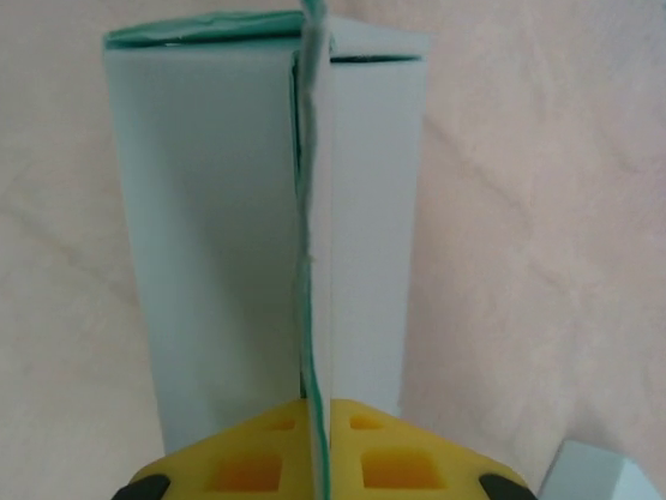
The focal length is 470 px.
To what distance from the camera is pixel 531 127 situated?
31.8 cm

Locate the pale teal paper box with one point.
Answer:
(213,222)

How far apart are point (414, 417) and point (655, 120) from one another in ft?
1.130

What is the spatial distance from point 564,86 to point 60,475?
37.5 cm

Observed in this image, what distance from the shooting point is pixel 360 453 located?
0.228ft

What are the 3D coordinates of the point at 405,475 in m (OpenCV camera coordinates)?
(0.011, 0.034, 0.072)

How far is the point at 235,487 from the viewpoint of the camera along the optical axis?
0.232ft

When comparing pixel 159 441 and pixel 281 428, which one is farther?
pixel 159 441

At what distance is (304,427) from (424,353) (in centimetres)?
19.1

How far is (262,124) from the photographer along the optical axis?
92mm

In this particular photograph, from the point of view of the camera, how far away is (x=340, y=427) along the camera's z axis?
78mm

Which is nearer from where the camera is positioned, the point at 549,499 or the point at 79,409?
the point at 79,409

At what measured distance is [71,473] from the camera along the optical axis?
16.7 centimetres

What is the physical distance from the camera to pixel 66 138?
172 mm

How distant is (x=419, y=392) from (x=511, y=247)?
0.369ft

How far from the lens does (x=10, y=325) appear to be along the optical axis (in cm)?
15.9

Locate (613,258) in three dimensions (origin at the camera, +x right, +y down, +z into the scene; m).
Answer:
(0.213, 0.006, 0.364)

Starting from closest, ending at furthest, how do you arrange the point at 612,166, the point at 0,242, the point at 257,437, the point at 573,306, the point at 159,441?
the point at 257,437
the point at 0,242
the point at 159,441
the point at 573,306
the point at 612,166
